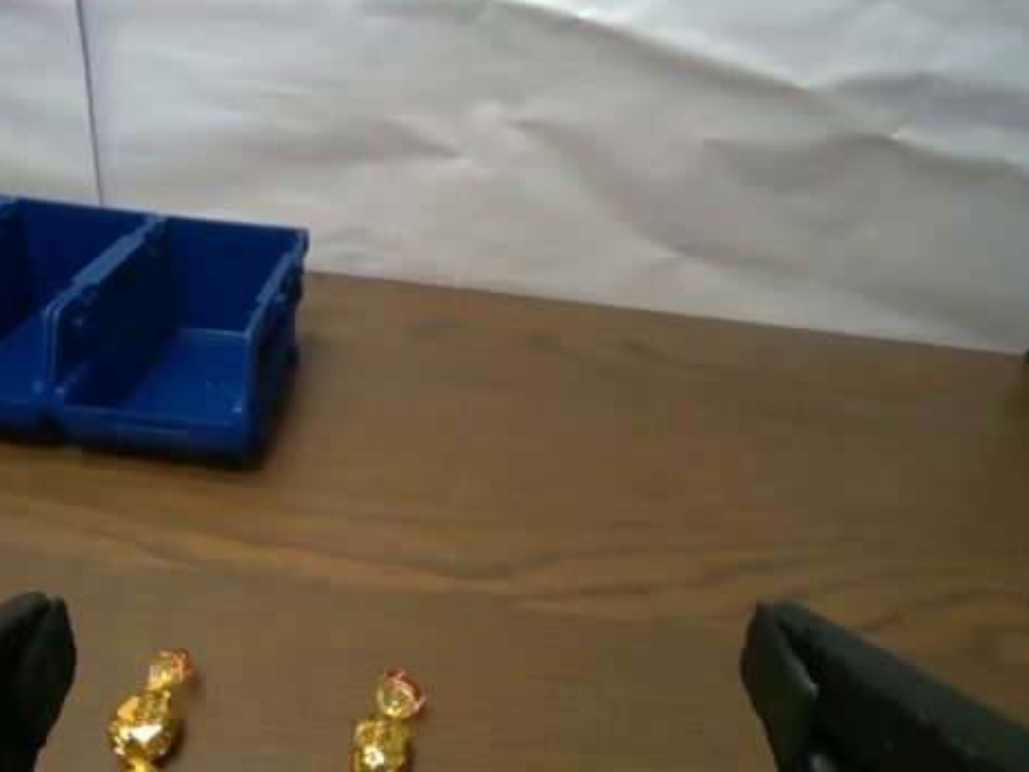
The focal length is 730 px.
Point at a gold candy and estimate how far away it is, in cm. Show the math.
Location: (145, 726)
Edge pixels: (136, 694), (181, 727)
Apparent span = √((181 - 136)² + (727 - 694)²) = 56 px
Actual span ≈ 2.0 cm
Depth = focal length × actual span / apparent span = 730 × 2.0 / 56 = 26.1 cm
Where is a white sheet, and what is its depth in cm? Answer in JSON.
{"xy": [797, 149], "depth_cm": 55.1}
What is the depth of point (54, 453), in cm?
38.2
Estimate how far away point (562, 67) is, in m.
0.531
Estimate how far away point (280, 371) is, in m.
0.427
